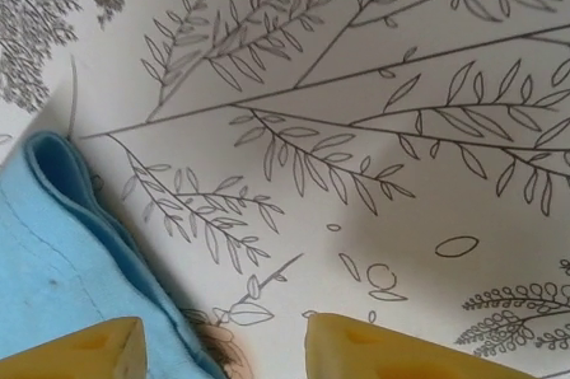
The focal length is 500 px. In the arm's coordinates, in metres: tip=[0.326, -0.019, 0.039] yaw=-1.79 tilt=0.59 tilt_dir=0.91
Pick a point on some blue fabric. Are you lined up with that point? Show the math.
Blue fabric: pixel (40, 266)
Spot straight below the gripper: (282, 282)
Gap right in the picture ≈ -0.071 m
Gap up in the picture ≈ -0.008 m (measured parallel to the ground, though from here the point appears above the landing spot)
Picture right, in the arm's axes = (cos(yaw), sin(yaw)) = (cos(-1.79), sin(-1.79)) = (-0.217, -0.976)
Picture up, in the arm's axes = (-sin(yaw), cos(yaw)) = (0.976, -0.217)
Move = gap right × picture right + gap up × picture up = -0.071 × (-0.217, -0.976) + (-0.008) × (0.976, -0.217) = (0.008, 0.071) m
Goal = tip + move = (0.326, -0.019) + (0.008, 0.071) = (0.334, 0.052) m
Length of the move = √(0.008² + 0.071²) = 0.071 m
Lined up (within 0.02 m)? 0.071 ≥ 0.02, so no
